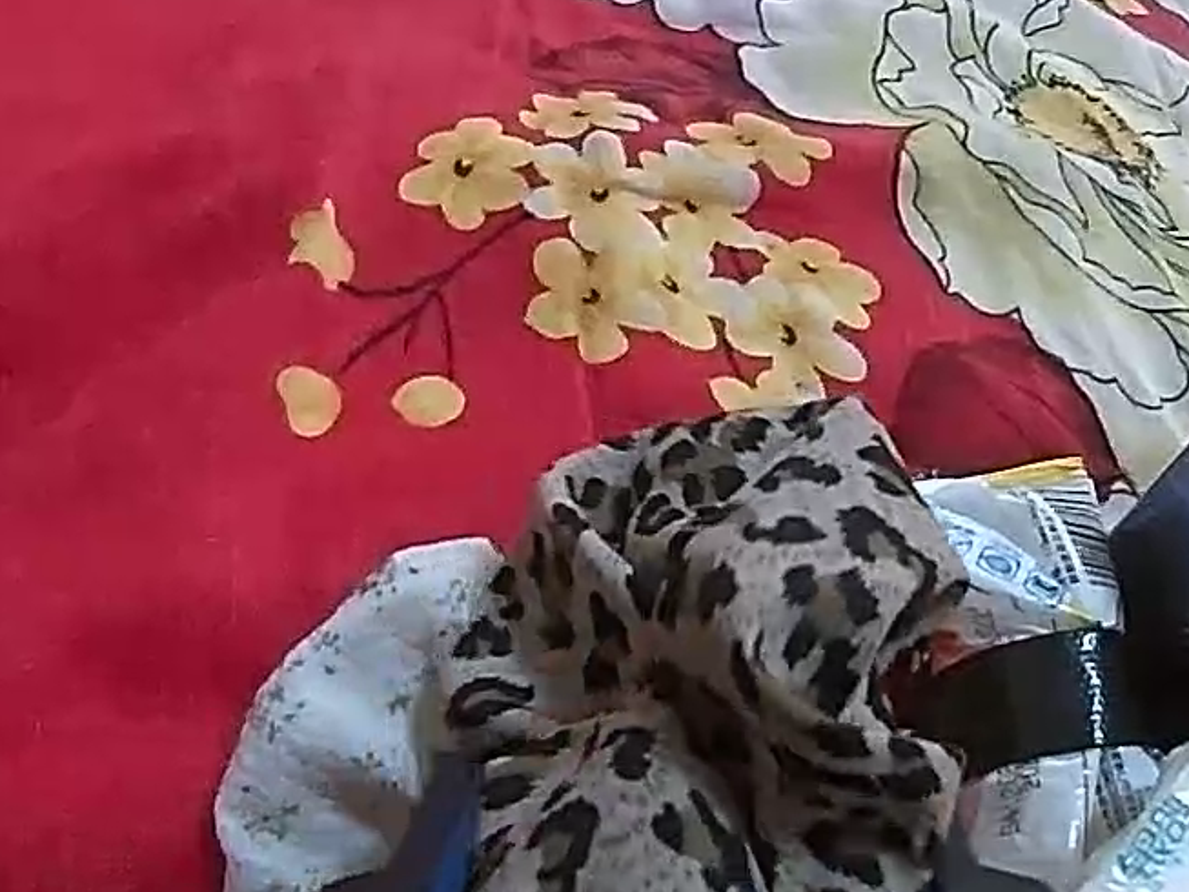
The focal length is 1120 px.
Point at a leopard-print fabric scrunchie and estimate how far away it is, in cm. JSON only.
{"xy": [701, 734], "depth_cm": 10.5}
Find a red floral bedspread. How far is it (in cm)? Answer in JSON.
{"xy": [10, 354], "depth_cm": 16.5}
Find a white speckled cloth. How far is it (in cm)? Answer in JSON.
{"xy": [335, 734], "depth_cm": 12.5}
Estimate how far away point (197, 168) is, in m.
0.19
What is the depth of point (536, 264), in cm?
20.5
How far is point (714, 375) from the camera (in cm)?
20.2
